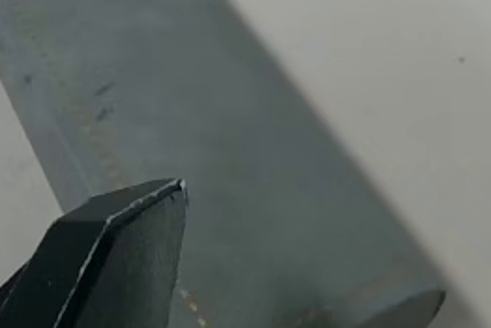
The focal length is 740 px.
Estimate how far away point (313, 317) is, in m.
0.120
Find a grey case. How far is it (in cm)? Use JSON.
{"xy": [137, 79], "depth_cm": 15.2}
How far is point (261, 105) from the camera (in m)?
0.154
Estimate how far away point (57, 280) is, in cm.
7.0
